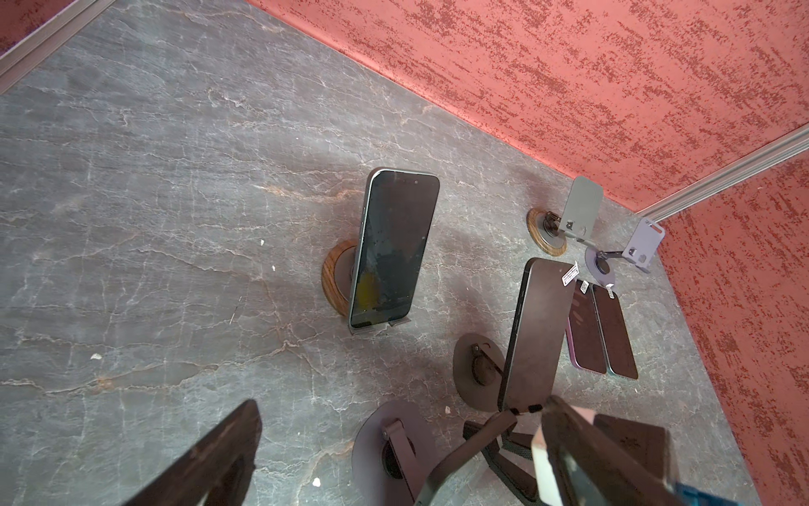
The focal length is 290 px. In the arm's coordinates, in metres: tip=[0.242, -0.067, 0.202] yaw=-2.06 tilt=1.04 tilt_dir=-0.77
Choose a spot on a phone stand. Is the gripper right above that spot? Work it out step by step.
Phone stand: at (384, 442)
Spot straight below the gripper: (302, 422)
Error right in the picture ≈ 0.078 m
Error up in the picture ≈ -0.016 m
Picture right, in the arm's axes = (cos(yaw), sin(yaw)) = (cos(-2.06), sin(-2.06)) = (-0.470, -0.883)
Picture up, in the arm's axes = (-sin(yaw), cos(yaw)) = (0.883, -0.470)
Move = error right × picture right + error up × picture up = 0.078 × (-0.470, -0.883) + (-0.016) × (0.883, -0.470) = (-0.051, -0.061) m
Goal = tip + move = (0.242, -0.067) + (-0.051, -0.061) = (0.191, -0.128) m
Distance to move = √((-0.051)² + (-0.061)²) = 0.080 m
Lined up (within 0.02 m)? 0.080 ≥ 0.02, so no
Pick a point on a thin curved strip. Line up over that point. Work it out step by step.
Thin curved strip: at (464, 456)
Spot straight below the gripper: (302, 422)
Error right in the picture ≈ 0.063 m
Error up in the picture ≈ -0.016 m
Picture right, in the arm's axes = (cos(yaw), sin(yaw)) = (cos(-2.06), sin(-2.06)) = (-0.470, -0.883)
Picture up, in the arm's axes = (-sin(yaw), cos(yaw)) = (0.883, -0.470)
Move = error right × picture right + error up × picture up = 0.063 × (-0.470, -0.883) + (-0.016) × (0.883, -0.470) = (-0.044, -0.048) m
Goal = tip + move = (0.242, -0.067) + (-0.044, -0.048) = (0.198, -0.115) m
Distance to move = √((-0.044)² + (-0.048)²) = 0.065 m
Lined up before moving (within 0.02 m)? 0.065 ≥ 0.02, so no
